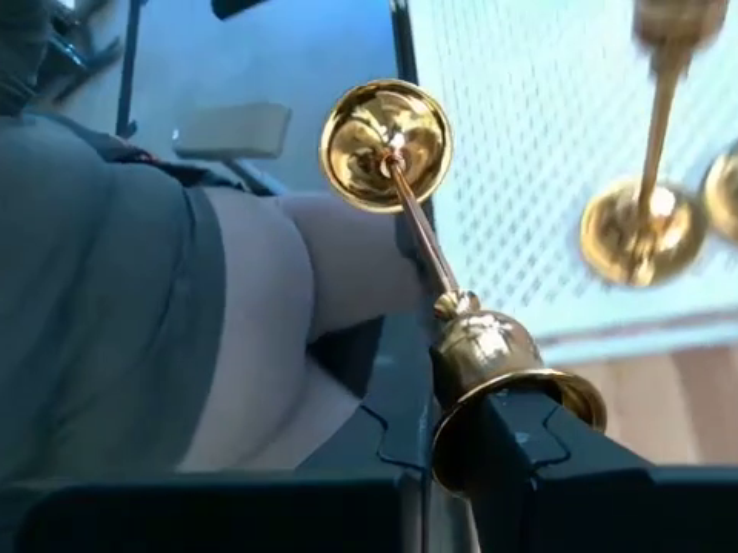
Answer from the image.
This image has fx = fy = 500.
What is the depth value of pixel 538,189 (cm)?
about 31.8 cm
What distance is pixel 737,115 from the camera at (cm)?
about 27.7 cm
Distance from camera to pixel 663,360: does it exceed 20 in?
nope
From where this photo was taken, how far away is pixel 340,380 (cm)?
about 79.1 cm
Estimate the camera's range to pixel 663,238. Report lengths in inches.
about 10.6 in
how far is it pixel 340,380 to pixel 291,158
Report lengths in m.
about 1.107 m
